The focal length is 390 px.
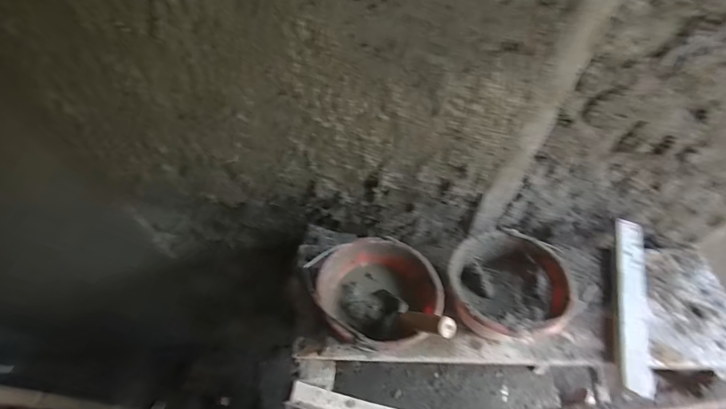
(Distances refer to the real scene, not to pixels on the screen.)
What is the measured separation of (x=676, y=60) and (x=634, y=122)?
6.41 inches

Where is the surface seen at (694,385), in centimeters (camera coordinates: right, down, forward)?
(79.5, 43.3, 92.8)

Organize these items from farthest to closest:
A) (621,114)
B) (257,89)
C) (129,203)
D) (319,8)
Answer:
(129,203)
(621,114)
(257,89)
(319,8)

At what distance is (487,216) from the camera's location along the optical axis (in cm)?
114.3

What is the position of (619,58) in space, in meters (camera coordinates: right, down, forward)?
(0.465, -0.265, 0.701)

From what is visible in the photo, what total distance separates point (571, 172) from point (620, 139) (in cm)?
14.1

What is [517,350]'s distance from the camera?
34.82 inches

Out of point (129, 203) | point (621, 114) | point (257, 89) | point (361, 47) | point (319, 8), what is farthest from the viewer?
point (129, 203)

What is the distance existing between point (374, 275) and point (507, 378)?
2124 millimetres

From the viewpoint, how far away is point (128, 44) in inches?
25.17

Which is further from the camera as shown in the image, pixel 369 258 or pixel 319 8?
pixel 369 258

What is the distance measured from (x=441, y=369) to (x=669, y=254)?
1.761 metres

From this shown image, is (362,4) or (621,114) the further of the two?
(621,114)

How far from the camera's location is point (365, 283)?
0.887m

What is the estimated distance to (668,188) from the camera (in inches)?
43.63

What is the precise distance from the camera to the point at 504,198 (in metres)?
1.086

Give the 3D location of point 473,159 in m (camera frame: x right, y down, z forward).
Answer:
(0.259, -0.107, 0.908)

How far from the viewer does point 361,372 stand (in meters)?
2.481

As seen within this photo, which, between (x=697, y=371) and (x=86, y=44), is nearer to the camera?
(x=86, y=44)

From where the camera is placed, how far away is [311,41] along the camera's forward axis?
0.643m

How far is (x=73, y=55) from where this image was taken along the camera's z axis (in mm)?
641

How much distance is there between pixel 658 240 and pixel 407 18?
39.45 inches

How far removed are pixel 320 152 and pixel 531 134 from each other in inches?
18.65
